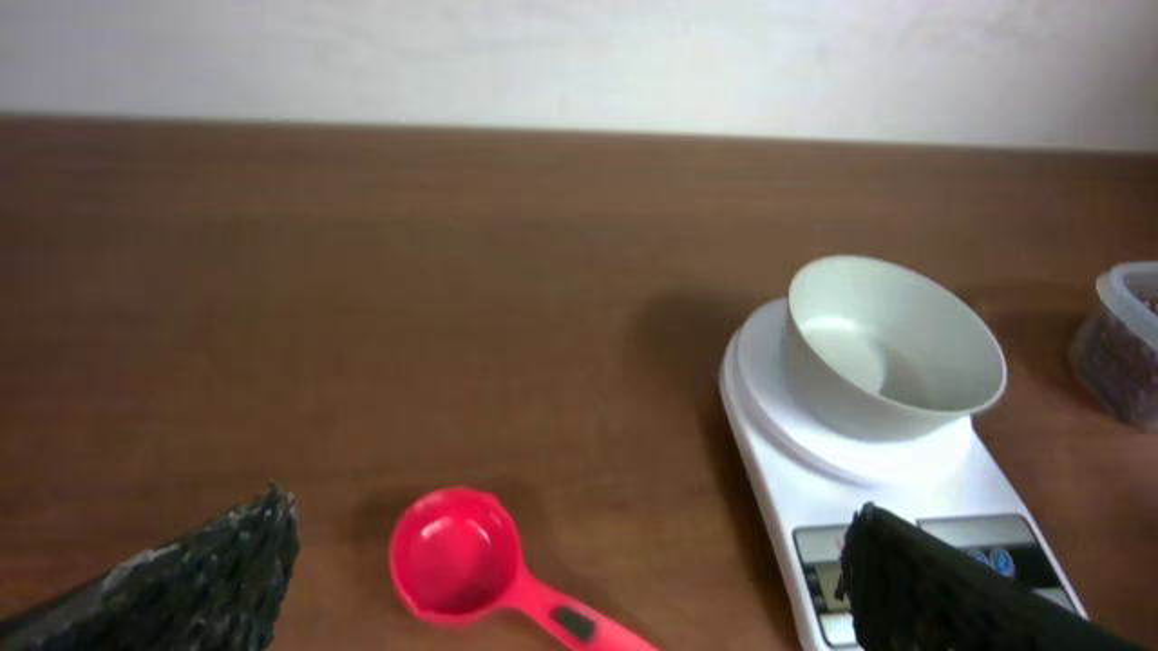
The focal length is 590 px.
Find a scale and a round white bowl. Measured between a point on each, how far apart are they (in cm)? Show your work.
Scale: pixel (822, 471), depth: about 32.2 cm
Round white bowl: pixel (894, 360), depth: about 36.9 cm
Offset across the image: about 8.7 cm
Depth offset = 36.9 - 32.2 = 4.7 cm
Distance = sqrt(offset across the image^2 + depth offset^2) = sqrt(8.7^2 + 4.7^2) = 9.9 cm
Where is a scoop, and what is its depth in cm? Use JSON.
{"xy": [460, 572], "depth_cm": 27.8}
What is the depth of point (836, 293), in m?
0.377
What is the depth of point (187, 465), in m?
0.305
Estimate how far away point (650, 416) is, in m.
0.368
